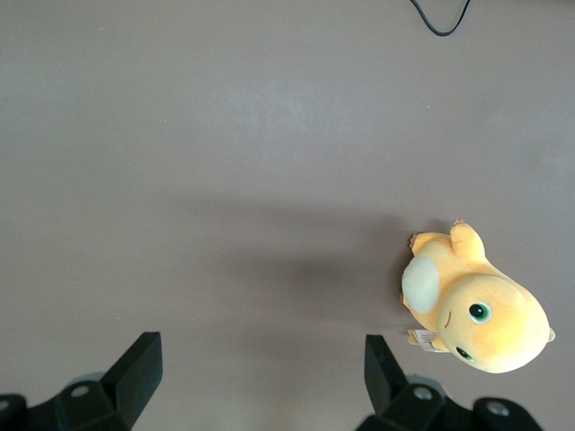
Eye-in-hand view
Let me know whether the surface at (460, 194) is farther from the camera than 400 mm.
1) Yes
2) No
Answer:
1
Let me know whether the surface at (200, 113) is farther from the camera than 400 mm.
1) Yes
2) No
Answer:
1
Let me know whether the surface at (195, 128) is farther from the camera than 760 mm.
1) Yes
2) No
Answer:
2
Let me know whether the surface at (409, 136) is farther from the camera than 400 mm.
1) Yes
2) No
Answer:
1
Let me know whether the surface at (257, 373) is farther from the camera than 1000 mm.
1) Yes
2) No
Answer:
2
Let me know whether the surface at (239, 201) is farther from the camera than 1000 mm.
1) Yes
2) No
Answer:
2
